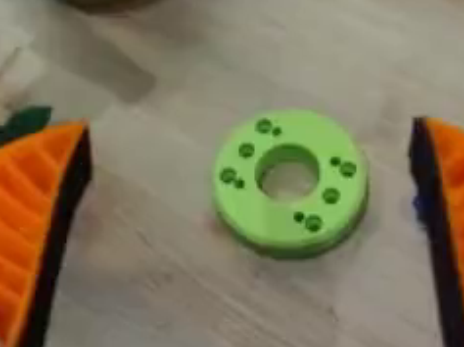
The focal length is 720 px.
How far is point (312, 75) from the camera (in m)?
0.474
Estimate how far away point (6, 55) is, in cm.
51.7
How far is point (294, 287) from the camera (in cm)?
39.7
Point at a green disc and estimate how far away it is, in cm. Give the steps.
Pixel: (290, 228)
Opposite edges: (214, 184), (367, 184)
Size in pixels = 367 − 214 = 153 px
Real size ≈ 8.7 cm
Depth = focal length × real size / size in pixels = 720 × 8.7 / 153 = 40.9 cm
